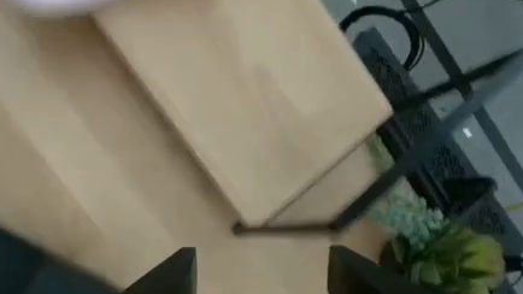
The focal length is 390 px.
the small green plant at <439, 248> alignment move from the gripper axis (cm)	19 right, 12 down
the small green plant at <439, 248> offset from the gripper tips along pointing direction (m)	0.23
